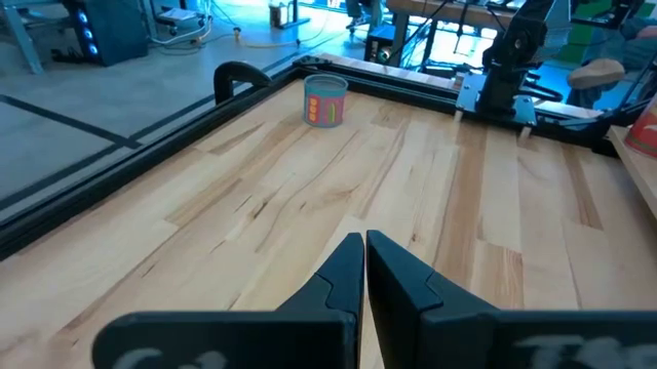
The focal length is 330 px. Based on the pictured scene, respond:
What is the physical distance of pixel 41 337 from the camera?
225mm

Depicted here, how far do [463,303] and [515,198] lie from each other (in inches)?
15.45

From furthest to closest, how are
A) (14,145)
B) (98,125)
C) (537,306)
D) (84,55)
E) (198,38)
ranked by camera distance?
(198,38)
(84,55)
(98,125)
(14,145)
(537,306)

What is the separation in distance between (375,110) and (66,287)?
1.536 feet

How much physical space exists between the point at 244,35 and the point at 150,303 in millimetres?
3995

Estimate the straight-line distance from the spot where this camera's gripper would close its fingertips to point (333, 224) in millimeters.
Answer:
228

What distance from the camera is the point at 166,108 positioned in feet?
7.66

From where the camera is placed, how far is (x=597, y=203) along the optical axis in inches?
15.90

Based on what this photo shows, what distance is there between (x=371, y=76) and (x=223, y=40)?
3.62 m

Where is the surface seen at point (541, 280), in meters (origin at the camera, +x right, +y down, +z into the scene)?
(0.192, 0.085, 0.302)

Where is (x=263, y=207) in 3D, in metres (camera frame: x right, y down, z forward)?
(-0.072, 0.021, 0.349)

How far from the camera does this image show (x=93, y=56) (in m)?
2.84

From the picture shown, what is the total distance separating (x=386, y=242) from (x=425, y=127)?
0.47m

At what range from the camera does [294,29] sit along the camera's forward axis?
400.1cm

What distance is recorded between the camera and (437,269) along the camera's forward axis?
11.91 inches

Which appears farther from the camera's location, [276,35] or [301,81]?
[276,35]

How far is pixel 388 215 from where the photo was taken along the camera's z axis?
355 mm

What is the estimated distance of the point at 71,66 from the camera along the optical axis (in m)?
2.80

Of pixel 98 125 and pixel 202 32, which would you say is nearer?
pixel 98 125

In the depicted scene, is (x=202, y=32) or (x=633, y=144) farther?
(x=202, y=32)

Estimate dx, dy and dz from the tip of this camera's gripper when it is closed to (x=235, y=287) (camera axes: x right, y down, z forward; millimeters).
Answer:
(-89, 62, 161)

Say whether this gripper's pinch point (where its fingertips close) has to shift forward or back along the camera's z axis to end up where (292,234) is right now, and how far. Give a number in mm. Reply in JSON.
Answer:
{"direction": "forward", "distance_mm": 213}

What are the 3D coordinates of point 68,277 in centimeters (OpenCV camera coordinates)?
(-21.1, 7.2, 26.3)

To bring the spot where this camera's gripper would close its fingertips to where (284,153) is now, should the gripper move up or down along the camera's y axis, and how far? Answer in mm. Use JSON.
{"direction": "up", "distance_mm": 64}

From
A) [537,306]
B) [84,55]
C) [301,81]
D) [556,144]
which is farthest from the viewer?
[84,55]

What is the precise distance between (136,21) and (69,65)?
686 mm

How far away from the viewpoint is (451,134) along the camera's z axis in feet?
1.69
